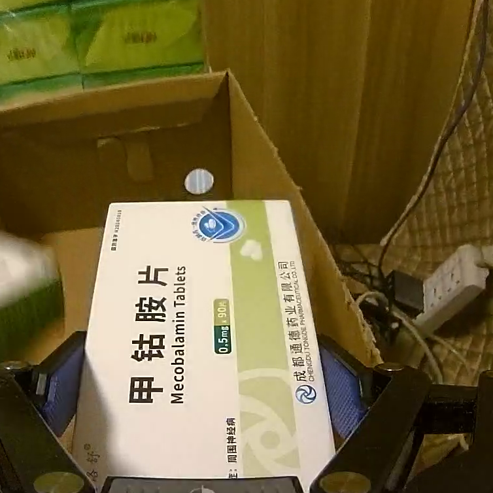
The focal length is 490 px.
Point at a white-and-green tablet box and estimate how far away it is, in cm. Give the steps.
Pixel: (203, 330)
Edge pixels: (87, 341), (315, 337)
Size in pixels = √((315 − 87)² + (341 − 337)²) = 228 px
Real size ≈ 6.3 cm
Depth = focal length × real size / size in pixels = 490 × 6.3 / 228 = 13.5 cm
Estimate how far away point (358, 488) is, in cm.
5.6
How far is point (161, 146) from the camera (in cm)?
38.6
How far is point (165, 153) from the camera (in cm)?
39.0
